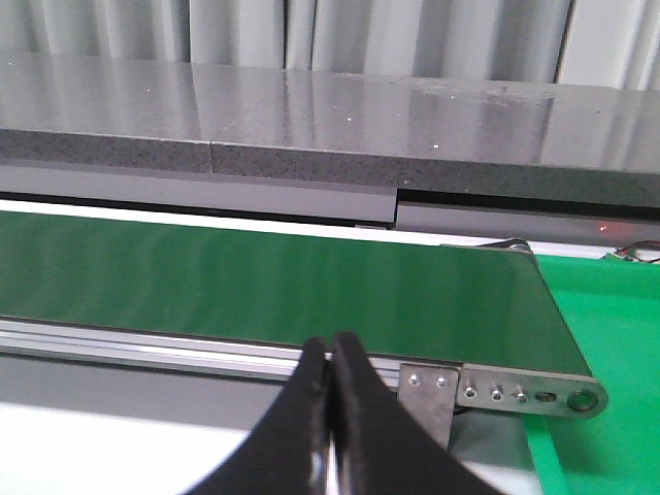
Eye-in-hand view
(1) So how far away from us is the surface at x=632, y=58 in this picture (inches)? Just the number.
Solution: 42.0
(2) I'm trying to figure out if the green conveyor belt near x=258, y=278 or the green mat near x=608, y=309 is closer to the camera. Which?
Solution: green conveyor belt
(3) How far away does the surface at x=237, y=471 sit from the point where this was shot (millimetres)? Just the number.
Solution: 66
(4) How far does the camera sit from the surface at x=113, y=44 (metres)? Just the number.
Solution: 1.228
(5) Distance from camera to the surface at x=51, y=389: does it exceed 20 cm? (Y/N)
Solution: Y
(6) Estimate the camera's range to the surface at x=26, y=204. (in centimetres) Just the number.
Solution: 64.5
